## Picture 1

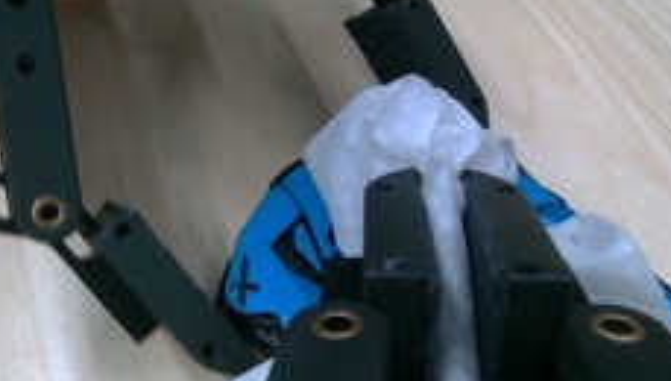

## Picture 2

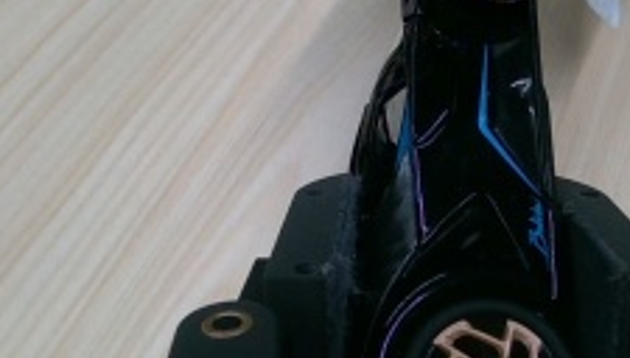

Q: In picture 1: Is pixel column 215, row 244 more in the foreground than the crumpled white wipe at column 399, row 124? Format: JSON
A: {"result": false}
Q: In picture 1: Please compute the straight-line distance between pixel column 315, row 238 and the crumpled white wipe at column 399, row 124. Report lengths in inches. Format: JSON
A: {"result_in": 1.5}
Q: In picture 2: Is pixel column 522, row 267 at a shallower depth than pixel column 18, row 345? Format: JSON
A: {"result": true}
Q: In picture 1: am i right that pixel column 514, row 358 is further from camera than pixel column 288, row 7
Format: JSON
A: {"result": false}
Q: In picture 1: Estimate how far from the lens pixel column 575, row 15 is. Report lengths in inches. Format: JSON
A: {"result_in": 7.7}
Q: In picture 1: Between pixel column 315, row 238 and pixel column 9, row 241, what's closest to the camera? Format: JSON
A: {"result": "pixel column 315, row 238"}
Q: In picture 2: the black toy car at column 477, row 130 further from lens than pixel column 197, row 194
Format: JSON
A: {"result": false}
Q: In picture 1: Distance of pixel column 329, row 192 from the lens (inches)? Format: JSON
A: {"result_in": 3.7}
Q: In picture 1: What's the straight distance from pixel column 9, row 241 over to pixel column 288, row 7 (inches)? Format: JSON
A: {"result_in": 4.1}
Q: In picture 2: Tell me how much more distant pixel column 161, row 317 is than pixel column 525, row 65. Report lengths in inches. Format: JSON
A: {"result_in": 2.9}
